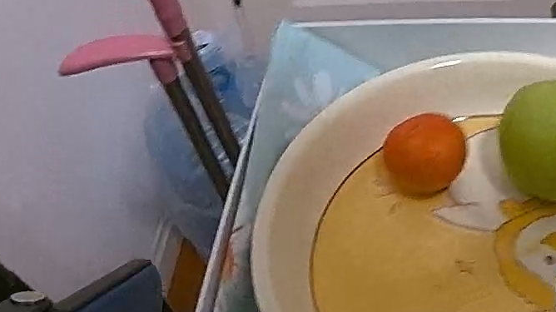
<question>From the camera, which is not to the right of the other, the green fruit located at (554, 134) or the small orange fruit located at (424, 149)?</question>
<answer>The small orange fruit.</answer>
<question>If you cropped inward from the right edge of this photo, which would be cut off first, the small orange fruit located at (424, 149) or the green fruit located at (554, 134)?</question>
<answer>The green fruit.</answer>
